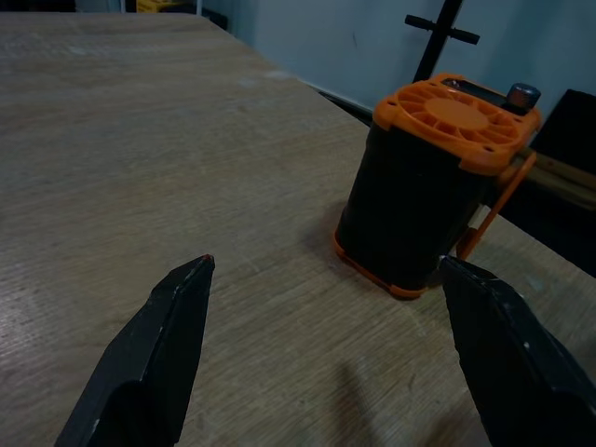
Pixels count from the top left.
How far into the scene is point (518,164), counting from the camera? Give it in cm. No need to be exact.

16 centimetres, roughly.

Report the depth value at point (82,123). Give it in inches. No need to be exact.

Maybe 10 inches.

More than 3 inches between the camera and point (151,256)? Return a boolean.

true

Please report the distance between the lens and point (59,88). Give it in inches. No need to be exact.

Looks like 11 inches.

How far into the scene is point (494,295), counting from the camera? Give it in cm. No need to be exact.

8 centimetres from the camera.

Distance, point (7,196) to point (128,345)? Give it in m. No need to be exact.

~0.17 metres

